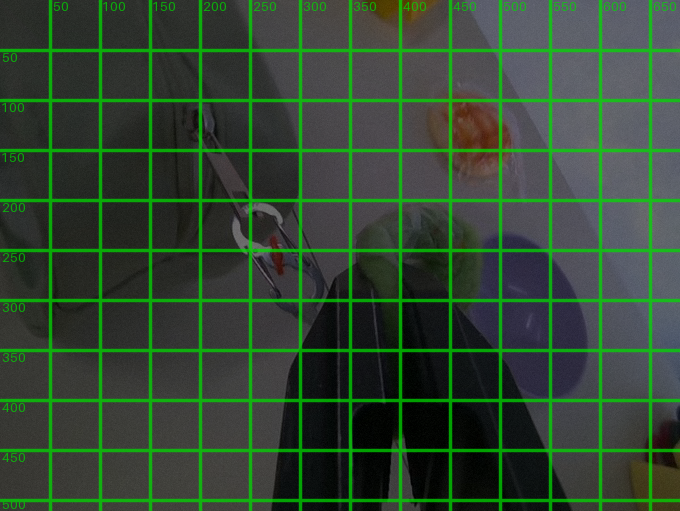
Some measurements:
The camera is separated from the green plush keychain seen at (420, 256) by 10.4 cm.
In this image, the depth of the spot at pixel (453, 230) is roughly 10.6 cm.
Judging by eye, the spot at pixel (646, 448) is 43.4 cm from the camera.
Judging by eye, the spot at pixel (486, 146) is 44.5 cm from the camera.
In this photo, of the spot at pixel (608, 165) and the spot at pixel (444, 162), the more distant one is the spot at pixel (608, 165).
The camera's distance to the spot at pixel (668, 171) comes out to 62.3 cm.
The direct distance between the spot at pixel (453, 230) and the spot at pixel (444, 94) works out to 43.9 cm.
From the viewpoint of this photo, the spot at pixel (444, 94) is 49.2 cm away.
